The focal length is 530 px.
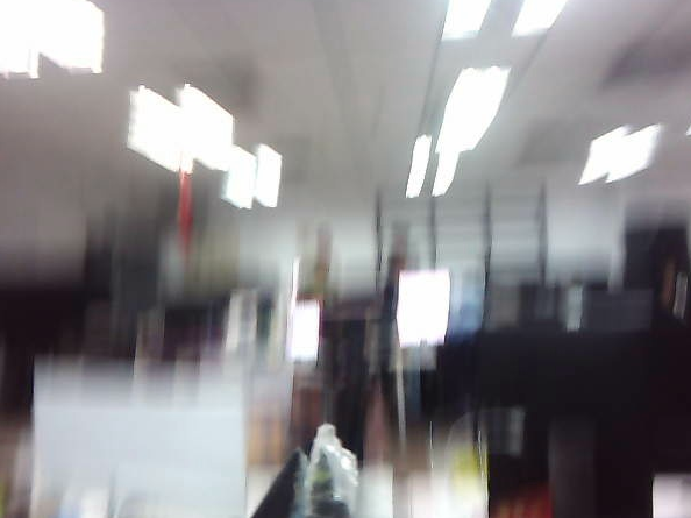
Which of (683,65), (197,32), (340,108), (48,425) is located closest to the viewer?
(48,425)

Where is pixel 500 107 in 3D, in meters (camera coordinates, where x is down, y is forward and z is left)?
(-1.054, 3.657, -1.082)

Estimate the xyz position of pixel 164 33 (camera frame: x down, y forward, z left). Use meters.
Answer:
(-1.094, 2.584, 0.875)

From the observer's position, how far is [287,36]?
8.818 feet

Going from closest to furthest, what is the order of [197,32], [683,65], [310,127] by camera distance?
[197,32] → [683,65] → [310,127]

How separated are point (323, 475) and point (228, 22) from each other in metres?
2.747

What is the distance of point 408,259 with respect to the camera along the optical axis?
548.3cm

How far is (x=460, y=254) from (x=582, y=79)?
2.625m

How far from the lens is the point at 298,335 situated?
4928 mm

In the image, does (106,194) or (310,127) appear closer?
(310,127)

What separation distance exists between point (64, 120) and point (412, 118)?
2415 mm

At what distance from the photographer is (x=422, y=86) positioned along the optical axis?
11.111 feet

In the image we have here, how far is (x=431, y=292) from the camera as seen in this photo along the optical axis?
4.786 meters

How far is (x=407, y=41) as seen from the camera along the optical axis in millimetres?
2797

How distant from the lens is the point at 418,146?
180.23 inches

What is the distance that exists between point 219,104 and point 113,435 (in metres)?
2.739

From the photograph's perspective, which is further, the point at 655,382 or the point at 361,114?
the point at 361,114

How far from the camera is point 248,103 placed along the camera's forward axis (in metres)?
3.509

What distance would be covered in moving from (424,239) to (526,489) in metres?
4.631

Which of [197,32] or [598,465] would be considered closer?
[598,465]

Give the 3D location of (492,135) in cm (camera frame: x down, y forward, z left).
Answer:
(-99.7, 424.2, -118.9)

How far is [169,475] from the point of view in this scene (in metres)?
1.143

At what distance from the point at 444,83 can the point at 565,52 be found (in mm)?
763
